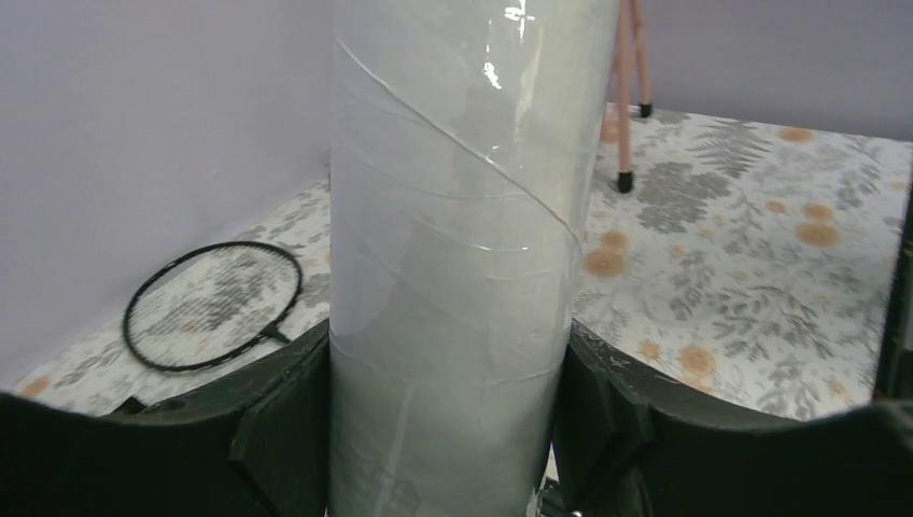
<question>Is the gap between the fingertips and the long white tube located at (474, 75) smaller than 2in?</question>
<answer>No.</answer>
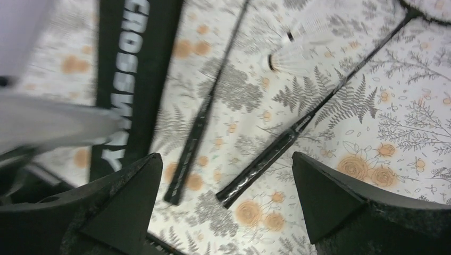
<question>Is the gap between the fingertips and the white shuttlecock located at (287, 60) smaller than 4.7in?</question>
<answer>No.</answer>
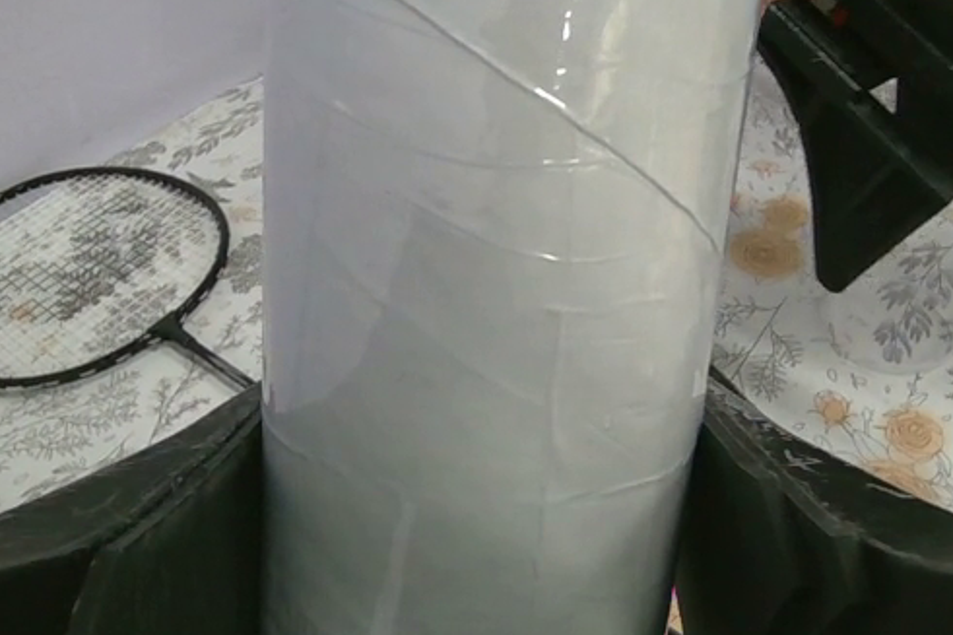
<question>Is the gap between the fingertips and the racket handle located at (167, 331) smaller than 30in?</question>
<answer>Yes.</answer>
